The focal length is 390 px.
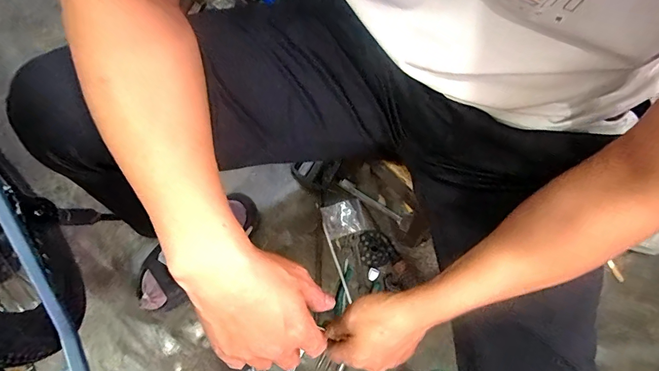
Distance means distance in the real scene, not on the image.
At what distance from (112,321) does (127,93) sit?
642 mm

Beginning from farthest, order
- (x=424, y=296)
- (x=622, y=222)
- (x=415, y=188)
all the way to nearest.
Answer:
(x=415, y=188), (x=424, y=296), (x=622, y=222)

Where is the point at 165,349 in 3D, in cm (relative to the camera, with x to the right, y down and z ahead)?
(-31.2, 31.2, 74.8)

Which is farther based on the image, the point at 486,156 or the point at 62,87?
the point at 486,156

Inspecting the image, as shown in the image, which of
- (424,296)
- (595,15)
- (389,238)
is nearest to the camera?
(595,15)

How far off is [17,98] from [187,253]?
0.706ft

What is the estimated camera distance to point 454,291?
15.22 inches

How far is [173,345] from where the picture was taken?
75.1 cm

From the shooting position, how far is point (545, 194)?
0.383 meters

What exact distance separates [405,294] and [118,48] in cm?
33.2

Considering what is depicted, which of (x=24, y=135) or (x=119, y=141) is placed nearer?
(x=119, y=141)

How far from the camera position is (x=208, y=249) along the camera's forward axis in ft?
0.929

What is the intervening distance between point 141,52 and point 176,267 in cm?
15.4

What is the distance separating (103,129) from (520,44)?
0.337 m

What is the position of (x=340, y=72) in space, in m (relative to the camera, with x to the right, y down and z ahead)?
(0.012, -0.120, 0.419)

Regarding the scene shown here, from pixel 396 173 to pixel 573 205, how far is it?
259 mm

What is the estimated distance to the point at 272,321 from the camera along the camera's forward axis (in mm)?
309

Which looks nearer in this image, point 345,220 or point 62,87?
point 62,87

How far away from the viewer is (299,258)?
80.9 cm

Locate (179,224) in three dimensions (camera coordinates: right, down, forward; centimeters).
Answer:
(-10.7, 2.8, 28.1)

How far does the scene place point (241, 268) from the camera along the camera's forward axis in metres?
0.291

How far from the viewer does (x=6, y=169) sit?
0.832m

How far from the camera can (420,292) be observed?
0.400 m
